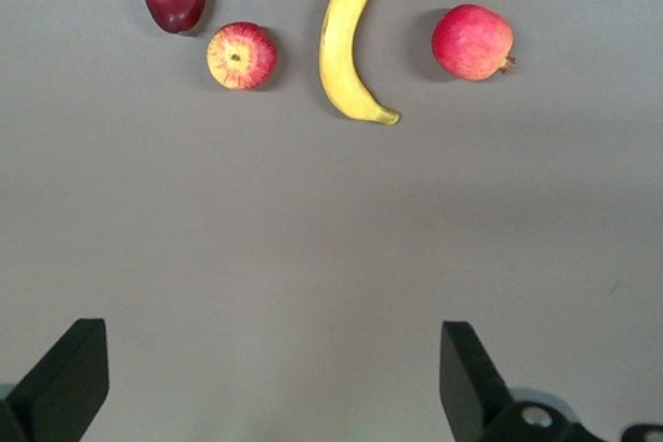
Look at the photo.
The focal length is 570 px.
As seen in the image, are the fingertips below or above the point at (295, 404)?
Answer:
Above.
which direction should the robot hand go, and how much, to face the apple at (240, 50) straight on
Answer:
Left by 59 mm, up by 113 mm.
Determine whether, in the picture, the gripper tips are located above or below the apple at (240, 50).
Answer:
Below.
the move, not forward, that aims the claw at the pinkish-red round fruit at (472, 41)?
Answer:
Right by 168 mm, up by 120 mm.
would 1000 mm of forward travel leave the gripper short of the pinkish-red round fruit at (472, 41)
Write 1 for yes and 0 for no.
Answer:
0
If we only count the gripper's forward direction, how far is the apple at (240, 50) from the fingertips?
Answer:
419 mm.
